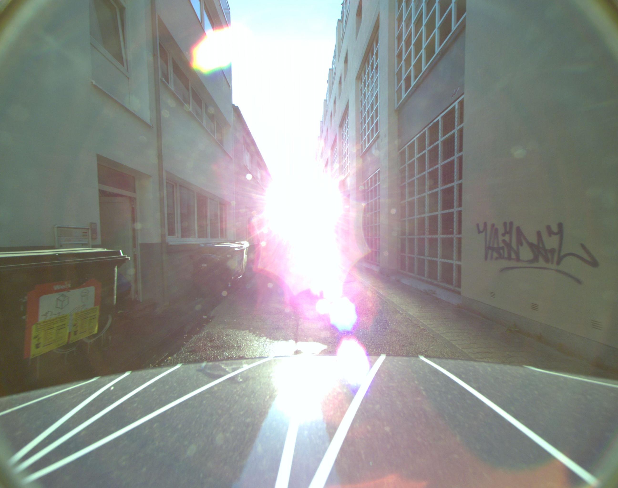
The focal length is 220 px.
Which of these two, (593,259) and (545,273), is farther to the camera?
(545,273)

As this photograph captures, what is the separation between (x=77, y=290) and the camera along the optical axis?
7.07 feet

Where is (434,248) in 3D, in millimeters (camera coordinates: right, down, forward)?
(3342, 60, 5845)

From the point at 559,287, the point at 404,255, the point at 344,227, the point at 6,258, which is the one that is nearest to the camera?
the point at 6,258

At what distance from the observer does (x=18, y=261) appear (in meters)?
2.33

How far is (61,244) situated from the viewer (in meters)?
2.73

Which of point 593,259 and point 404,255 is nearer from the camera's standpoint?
point 593,259

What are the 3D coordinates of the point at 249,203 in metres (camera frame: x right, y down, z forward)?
(-3.40, -2.43, 12.28)

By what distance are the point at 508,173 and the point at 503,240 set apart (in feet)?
3.33

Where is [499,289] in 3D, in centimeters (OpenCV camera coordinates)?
(298, 68, 342)

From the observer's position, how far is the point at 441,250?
5429 mm

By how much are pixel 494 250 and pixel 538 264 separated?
25.8 inches

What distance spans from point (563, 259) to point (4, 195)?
6.26 meters

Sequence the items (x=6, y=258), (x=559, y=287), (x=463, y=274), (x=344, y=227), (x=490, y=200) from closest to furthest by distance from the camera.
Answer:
(x=6, y=258)
(x=559, y=287)
(x=490, y=200)
(x=463, y=274)
(x=344, y=227)

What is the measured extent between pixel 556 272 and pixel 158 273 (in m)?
6.44

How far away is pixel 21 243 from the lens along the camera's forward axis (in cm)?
237

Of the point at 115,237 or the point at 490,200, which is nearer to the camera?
the point at 490,200

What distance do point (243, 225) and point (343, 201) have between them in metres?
9.11

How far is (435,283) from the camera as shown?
5.88 metres

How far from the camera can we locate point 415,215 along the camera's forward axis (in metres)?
7.60

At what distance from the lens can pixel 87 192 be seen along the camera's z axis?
308 centimetres

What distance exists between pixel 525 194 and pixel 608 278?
1.31 meters

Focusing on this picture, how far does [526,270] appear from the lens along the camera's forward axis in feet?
9.94
